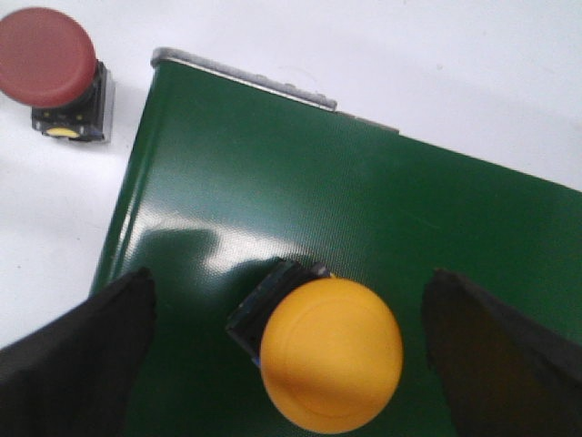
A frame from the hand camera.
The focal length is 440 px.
Query: Quick one: depth of the spot at pixel <468, 139>?
A: 29.1 cm
B: 71.5 cm
C: 112.0 cm
D: 45.6 cm
Result: A
Query: Which is the closer of the two, the spot at pixel <83, 109> or the spot at pixel <133, 179>?
A: the spot at pixel <83, 109>
B: the spot at pixel <133, 179>
Result: B
Query: depth of the spot at pixel <472, 383>
A: 17.5 cm
B: 9.2 cm
Result: B
Query: From this vantage point, how far off is the spot at pixel <491, 399>?
A: 5.0 cm
B: 14.2 cm
C: 8.4 cm
D: 3.0 cm
Result: C
Query: Please tell me the depth of the spot at pixel <34, 103> as seen from the camera.
A: 17.0 cm
B: 24.6 cm
Result: A
Query: I want to know how far the spot at pixel <202, 288> is from the camera.
A: 9.1 cm
B: 17.9 cm
C: 4.6 cm
Result: B
Query: Between the spot at pixel <83, 109> and the spot at pixel <468, 139>, what's the distance?
A: 6.7 cm
B: 22.7 cm
C: 12.3 cm
Result: B
Query: What distance is there between the spot at pixel <202, 288> and the spot at pixel <491, 399>?
A: 3.0 cm
B: 1.5 cm
C: 12.0 cm
D: 6.0 cm
Result: C
